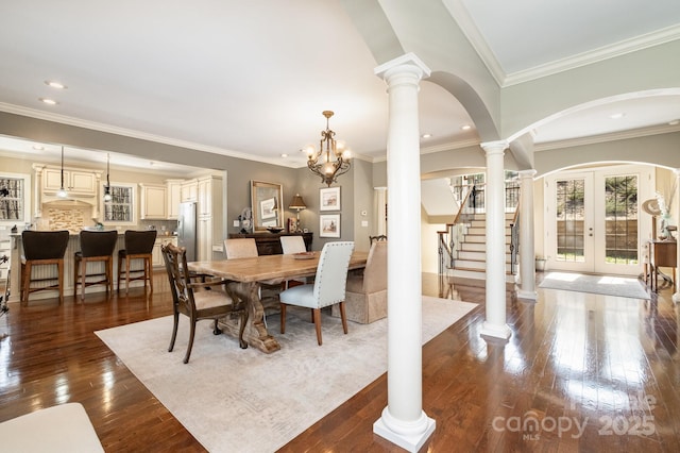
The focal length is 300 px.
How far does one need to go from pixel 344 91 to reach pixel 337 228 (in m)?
3.43

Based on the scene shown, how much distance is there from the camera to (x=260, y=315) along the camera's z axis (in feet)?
9.18

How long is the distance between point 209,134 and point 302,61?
2.74m

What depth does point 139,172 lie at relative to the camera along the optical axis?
7.51m

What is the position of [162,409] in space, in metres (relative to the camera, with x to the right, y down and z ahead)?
(-1.11, 1.15, 1.88)

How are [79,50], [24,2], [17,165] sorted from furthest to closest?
[17,165], [79,50], [24,2]

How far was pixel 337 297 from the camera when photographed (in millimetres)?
3086

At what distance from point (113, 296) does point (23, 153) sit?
12.6 feet

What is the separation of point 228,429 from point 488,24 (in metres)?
3.14

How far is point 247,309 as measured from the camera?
2.76 metres

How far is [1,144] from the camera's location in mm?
5418

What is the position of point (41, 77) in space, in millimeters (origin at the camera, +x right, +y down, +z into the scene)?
(-2879, -1442, 2902)

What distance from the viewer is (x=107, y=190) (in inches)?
260

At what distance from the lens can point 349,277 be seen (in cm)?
380

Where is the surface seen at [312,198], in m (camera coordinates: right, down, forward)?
(-0.61, -0.63, 6.76)

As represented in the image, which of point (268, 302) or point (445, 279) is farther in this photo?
point (445, 279)

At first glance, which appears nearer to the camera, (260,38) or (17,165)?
(260,38)

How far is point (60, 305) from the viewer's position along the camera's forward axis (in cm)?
418

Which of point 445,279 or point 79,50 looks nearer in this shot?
point 79,50

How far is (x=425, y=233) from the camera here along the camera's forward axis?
8.65 meters

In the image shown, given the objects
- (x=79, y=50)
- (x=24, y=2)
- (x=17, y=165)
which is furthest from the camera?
(x=17, y=165)

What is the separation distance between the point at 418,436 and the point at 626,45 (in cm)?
319

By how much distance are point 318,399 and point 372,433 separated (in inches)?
17.7
